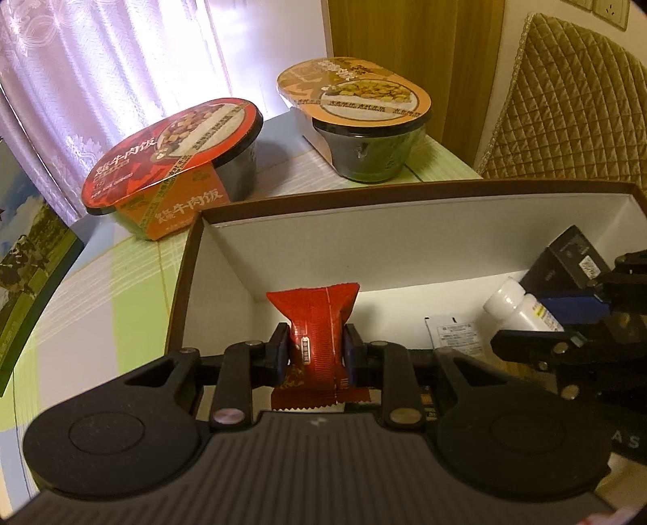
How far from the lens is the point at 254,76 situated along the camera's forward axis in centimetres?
90.9

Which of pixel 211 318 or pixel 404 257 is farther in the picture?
pixel 404 257

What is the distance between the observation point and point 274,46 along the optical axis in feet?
1.869

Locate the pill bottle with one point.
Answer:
(514, 307)

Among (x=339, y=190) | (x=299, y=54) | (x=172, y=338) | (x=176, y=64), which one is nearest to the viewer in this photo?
(x=172, y=338)

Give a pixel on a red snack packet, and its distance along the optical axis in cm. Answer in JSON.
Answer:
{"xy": [318, 323], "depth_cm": 13.0}

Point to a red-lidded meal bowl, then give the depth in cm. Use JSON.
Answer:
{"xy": [174, 145], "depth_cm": 25.7}

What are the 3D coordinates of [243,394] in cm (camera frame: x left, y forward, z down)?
(1.8, 6.8, 3.4)

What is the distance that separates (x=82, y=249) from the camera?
1.069ft

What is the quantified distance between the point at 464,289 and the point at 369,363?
0.175 metres

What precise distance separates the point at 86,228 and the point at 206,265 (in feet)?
1.105

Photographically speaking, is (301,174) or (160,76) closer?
(301,174)

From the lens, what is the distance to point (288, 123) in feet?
1.341

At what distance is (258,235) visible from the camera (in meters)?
0.176

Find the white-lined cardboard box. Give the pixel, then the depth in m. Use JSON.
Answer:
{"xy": [324, 238], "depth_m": 0.181}

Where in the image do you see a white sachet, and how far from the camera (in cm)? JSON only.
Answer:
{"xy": [453, 335], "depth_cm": 21.1}

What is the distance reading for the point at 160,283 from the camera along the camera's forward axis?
0.920 feet

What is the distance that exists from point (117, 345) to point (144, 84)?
1.078 m

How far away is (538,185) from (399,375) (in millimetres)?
156

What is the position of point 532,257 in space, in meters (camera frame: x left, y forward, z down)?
(-0.184, 0.208, 0.000)

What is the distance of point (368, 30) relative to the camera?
0.382m

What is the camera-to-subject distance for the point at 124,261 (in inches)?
11.97

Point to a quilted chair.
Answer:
(566, 105)
